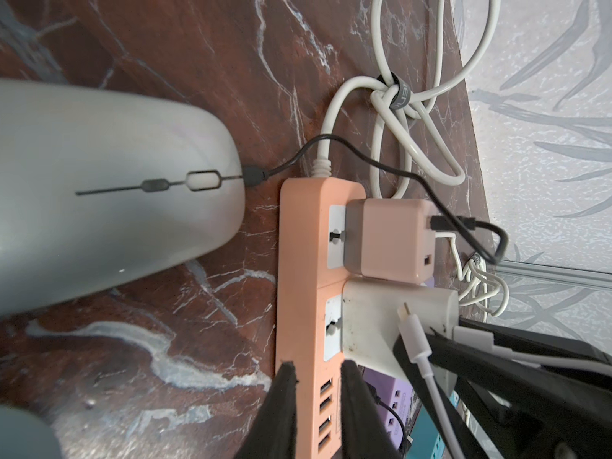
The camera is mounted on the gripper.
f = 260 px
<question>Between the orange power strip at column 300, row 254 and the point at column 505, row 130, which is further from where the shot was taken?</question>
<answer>Of the two, the point at column 505, row 130 and the orange power strip at column 300, row 254, the farther is the point at column 505, row 130.</answer>
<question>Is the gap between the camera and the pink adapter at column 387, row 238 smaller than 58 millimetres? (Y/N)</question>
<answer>N</answer>
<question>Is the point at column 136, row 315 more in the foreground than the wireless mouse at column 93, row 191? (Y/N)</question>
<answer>N</answer>
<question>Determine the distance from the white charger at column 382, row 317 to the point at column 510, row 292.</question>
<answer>The vector from the white charger at column 382, row 317 to the point at column 510, row 292 has a length of 906 millimetres.</answer>
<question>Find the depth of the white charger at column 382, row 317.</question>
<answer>The image puts the white charger at column 382, row 317 at a depth of 139 millimetres.</answer>
